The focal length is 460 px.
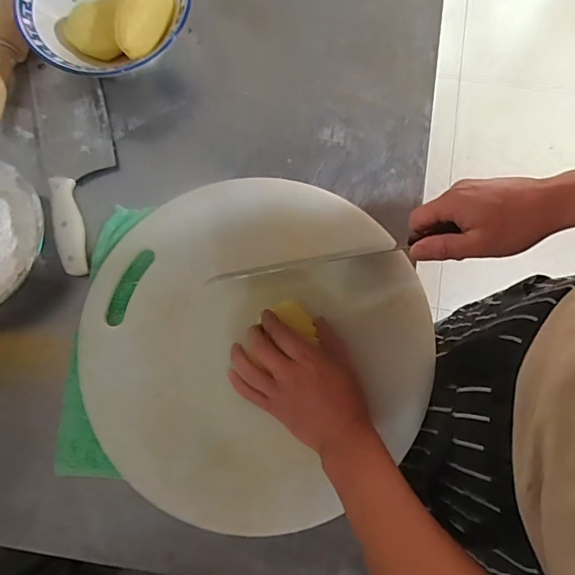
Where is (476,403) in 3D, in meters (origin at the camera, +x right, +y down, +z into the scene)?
(0.160, 0.098, 0.389)

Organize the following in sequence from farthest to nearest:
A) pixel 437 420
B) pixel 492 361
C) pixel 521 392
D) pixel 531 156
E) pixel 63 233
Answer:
pixel 531 156 → pixel 63 233 → pixel 437 420 → pixel 492 361 → pixel 521 392

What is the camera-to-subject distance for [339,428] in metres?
0.42

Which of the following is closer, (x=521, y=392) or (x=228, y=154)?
(x=521, y=392)

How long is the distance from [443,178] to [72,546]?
4.853 ft

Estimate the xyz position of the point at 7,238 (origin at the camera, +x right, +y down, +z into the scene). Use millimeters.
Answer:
(-304, -54, 502)

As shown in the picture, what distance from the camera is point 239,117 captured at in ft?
1.84

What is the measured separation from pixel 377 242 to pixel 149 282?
0.26m

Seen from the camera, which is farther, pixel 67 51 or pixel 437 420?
pixel 67 51

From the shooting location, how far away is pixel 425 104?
0.58 metres

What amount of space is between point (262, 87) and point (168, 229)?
217mm

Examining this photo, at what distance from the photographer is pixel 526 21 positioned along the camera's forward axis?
1.64 meters

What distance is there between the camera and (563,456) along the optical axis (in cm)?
28.6

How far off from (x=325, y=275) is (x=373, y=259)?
0.06m

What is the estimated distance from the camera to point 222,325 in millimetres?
522

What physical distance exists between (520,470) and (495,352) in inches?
3.99

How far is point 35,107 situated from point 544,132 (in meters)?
1.63

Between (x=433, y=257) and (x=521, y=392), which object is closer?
(x=521, y=392)

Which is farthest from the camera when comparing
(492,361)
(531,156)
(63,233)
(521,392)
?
(531,156)

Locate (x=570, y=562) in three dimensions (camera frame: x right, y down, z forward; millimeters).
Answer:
(167, 162, 272)

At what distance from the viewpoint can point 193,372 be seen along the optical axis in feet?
1.65

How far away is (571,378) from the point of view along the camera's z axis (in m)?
0.30

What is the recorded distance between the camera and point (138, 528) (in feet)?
1.57
